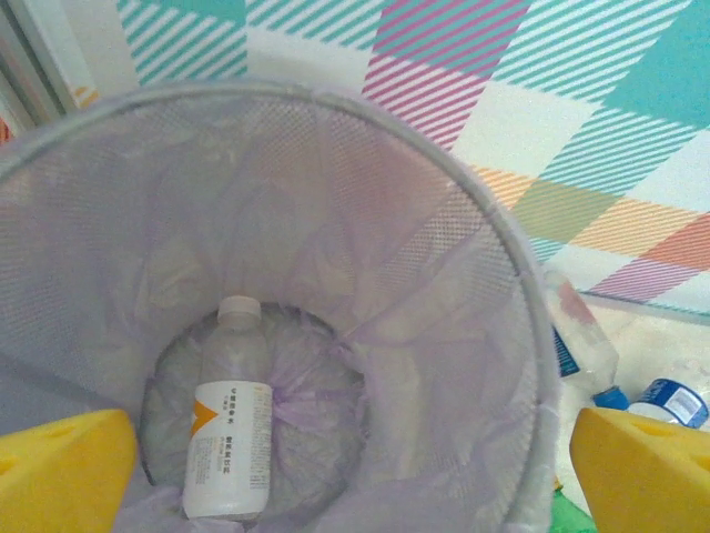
What is the depth value of the spot at pixel (315, 60)?
[A] 20.3 in
[B] 7.4 in
[C] 12.3 in
C
Which of the spot at pixel (132, 233) or the spot at pixel (642, 200) is the shorter distance from the camera?
[A] the spot at pixel (642, 200)
[B] the spot at pixel (132, 233)
B
Looking at this photo, what's the depth of the spot at pixel (539, 49)?
[A] 3.2 in
[B] 11.3 in
[C] 6.0 in
[D] 1.7 in
B
